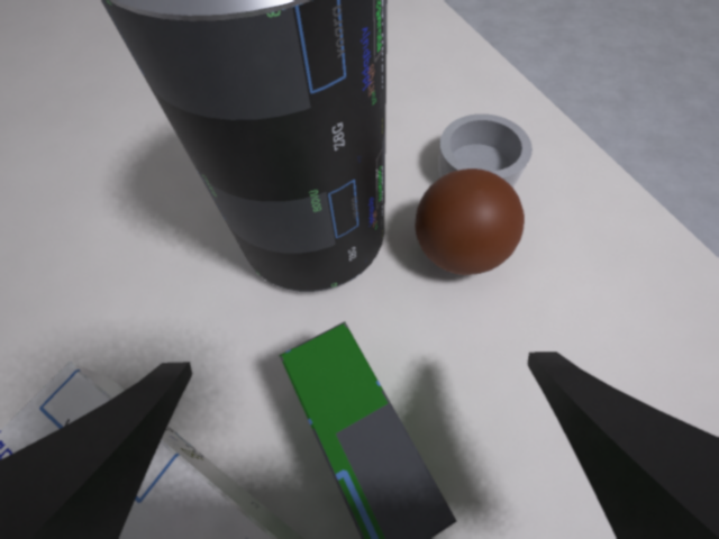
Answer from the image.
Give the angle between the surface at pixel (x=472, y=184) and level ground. 8°.
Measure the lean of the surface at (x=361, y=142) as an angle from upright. 0°.
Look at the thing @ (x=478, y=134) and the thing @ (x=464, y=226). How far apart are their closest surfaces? 0.7 centimetres.
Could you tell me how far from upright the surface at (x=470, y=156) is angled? 90°.
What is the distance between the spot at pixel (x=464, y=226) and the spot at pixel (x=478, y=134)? 8.3 centimetres.
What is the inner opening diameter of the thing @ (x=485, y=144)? 3.3 centimetres.
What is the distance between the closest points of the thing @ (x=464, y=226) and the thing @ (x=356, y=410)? 4.7 centimetres.
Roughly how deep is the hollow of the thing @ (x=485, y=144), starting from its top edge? 1.5 centimetres.
